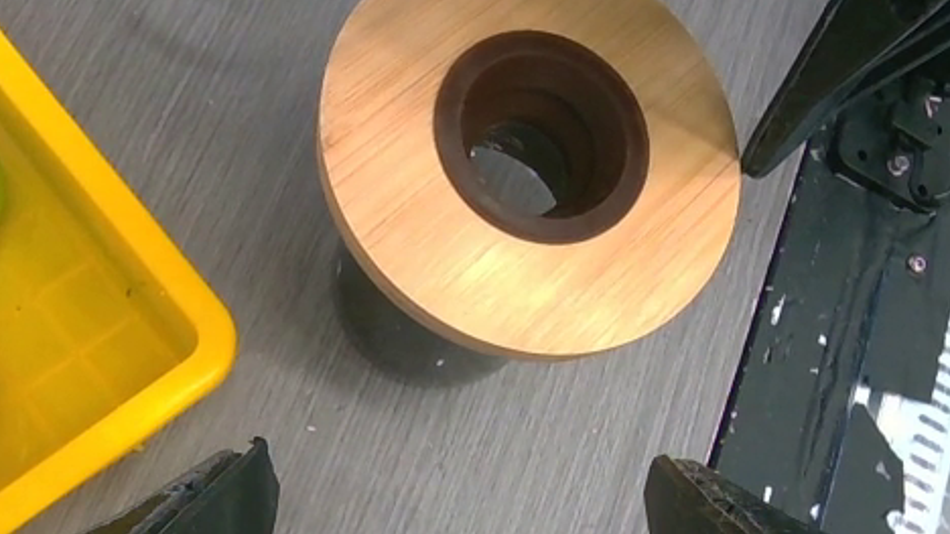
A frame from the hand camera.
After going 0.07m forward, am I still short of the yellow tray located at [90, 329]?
Yes

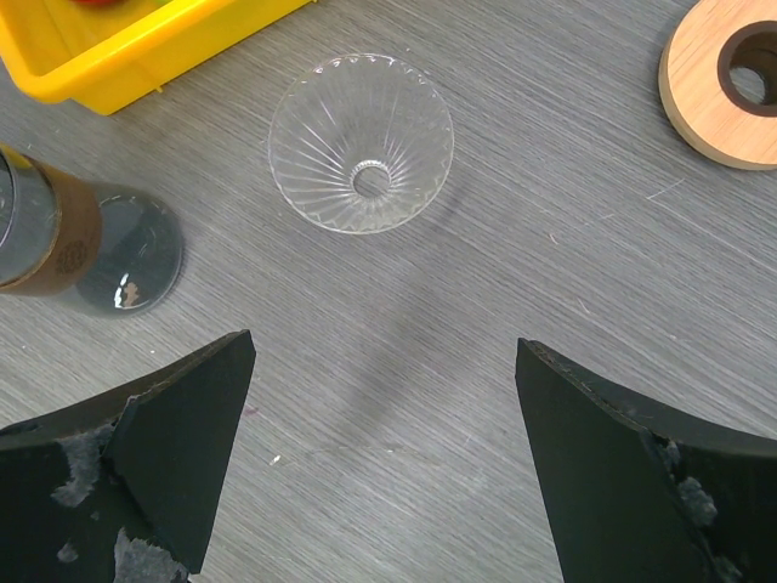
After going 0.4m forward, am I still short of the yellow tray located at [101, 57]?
No

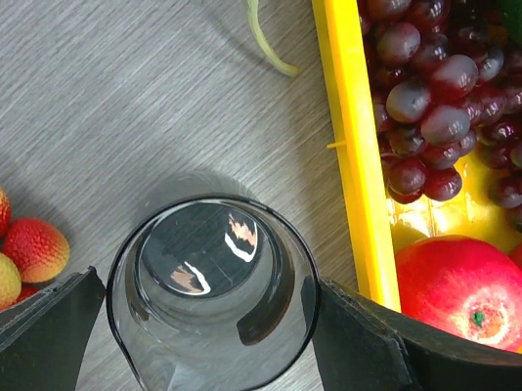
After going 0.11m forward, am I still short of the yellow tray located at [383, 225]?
No

